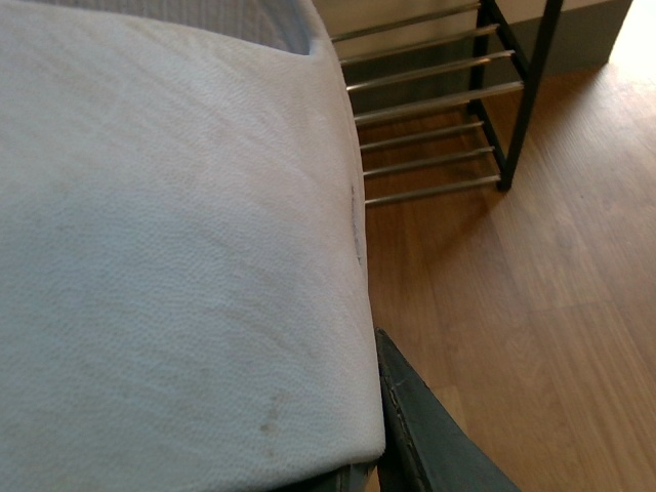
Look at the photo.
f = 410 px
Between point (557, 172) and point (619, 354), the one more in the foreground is point (619, 354).
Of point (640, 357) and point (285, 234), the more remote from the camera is point (640, 357).
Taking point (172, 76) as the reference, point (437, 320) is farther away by 500 millimeters.
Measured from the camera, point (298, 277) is 64 millimeters away.
